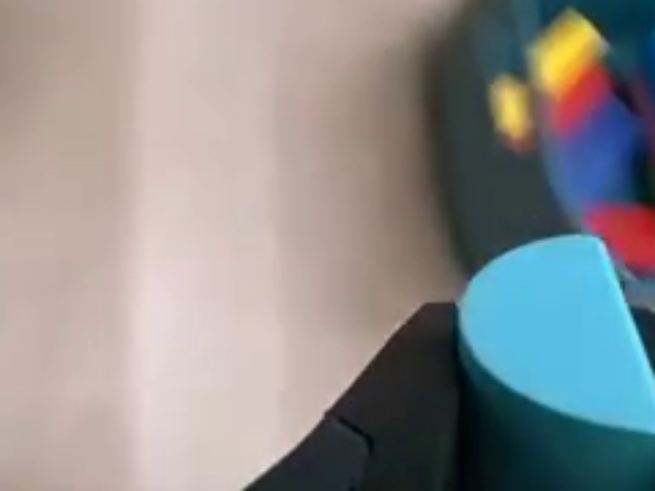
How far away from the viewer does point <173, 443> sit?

I'd say 10.3 inches.

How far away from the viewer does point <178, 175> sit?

I'd say 11.2 inches.

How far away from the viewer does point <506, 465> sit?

I'd say 3.0 inches.

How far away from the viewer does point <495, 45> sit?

I'd say 11.0 inches.

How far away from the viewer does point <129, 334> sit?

I'd say 10.5 inches.

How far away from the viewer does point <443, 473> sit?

I'd say 2.6 inches.

